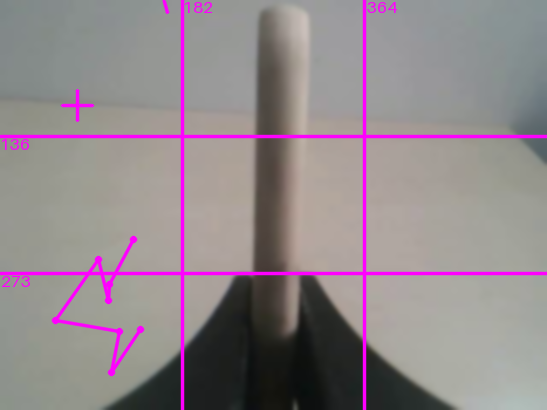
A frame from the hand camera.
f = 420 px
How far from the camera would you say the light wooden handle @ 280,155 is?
8.4 cm
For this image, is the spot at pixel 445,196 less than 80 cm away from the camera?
yes
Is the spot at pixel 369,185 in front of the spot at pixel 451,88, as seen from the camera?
yes
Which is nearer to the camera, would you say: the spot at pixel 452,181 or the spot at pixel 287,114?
the spot at pixel 287,114
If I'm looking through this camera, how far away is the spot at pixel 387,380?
7.0 cm
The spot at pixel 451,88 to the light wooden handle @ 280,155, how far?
54.2 cm
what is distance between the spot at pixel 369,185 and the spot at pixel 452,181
11.3 cm
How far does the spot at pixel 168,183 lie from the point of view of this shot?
41.8 cm
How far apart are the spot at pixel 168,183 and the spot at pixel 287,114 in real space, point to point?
35.1 cm
